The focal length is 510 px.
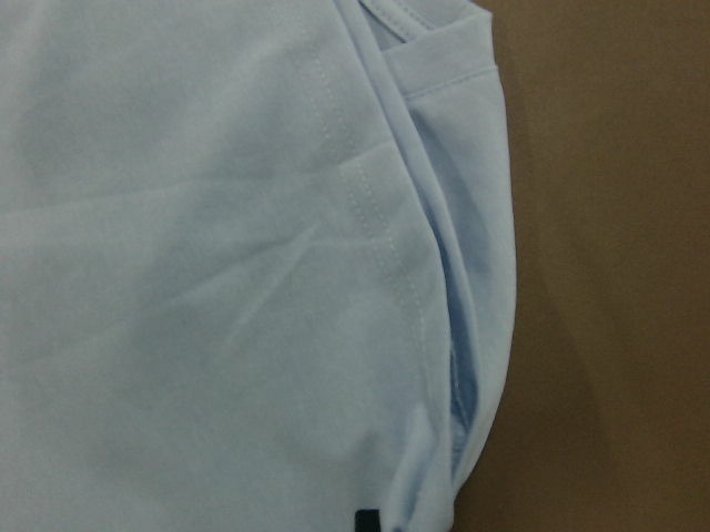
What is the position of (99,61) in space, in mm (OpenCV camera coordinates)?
(-86, -68, 171)

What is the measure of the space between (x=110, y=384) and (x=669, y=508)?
0.573ft

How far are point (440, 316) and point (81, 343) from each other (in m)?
0.11

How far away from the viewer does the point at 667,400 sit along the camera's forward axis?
15.6 centimetres

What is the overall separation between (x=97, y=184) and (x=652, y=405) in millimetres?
188

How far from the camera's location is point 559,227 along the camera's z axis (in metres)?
0.16

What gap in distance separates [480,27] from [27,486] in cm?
20.5

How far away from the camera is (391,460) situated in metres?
0.15

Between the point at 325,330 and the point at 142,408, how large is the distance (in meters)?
0.06

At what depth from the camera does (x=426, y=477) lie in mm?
153

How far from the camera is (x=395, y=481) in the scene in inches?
6.06

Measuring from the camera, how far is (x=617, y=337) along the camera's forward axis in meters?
0.16

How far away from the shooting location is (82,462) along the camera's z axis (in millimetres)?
159

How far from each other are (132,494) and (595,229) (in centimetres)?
16.6

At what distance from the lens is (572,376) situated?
0.16m

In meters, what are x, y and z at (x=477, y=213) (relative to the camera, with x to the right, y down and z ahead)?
(0.038, -0.016, 0.161)

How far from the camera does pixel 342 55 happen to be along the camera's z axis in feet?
0.55

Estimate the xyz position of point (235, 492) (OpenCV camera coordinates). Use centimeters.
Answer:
(-3.7, 6.9, 15.6)
